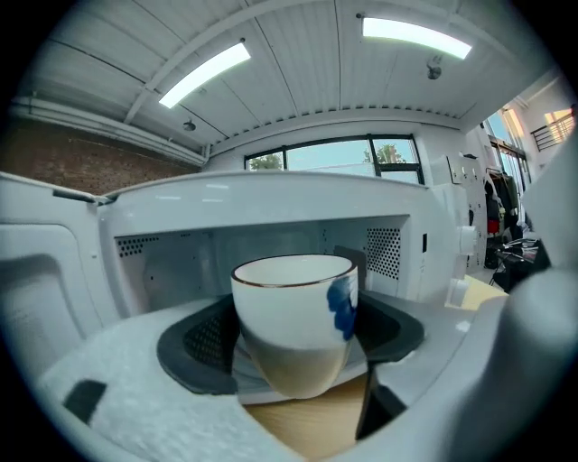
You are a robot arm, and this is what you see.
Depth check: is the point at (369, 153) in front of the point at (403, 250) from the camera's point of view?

no

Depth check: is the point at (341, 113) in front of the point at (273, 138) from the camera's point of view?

yes

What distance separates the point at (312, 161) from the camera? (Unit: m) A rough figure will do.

roughly 2.4 metres

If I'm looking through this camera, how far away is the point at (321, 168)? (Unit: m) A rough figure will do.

roughly 2.4 metres

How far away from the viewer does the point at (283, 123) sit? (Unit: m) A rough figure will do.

roughly 2.1 metres

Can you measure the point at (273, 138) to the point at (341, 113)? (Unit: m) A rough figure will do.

roughly 1.3 metres

